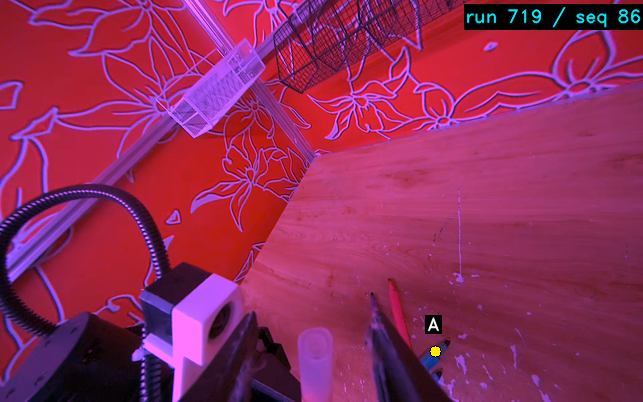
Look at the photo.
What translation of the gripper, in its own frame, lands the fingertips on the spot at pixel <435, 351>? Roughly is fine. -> right by 17 centimetres, down by 23 centimetres, forward by 12 centimetres
